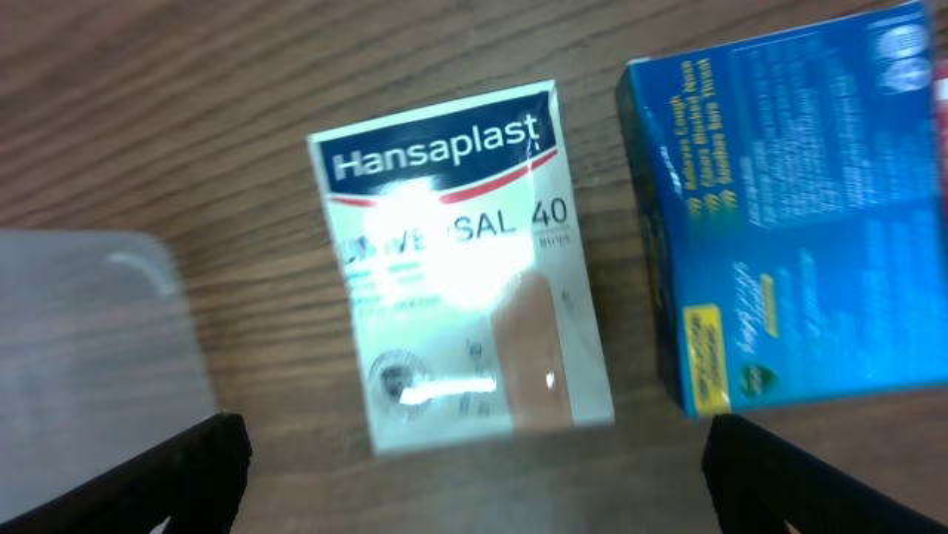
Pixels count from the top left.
To be horizontally centred in the photo, the blue box at 778,123 would need to move left.
Horizontal move in the image needed to bring the blue box at 778,123 to the white Hansaplast box at 446,184: left.
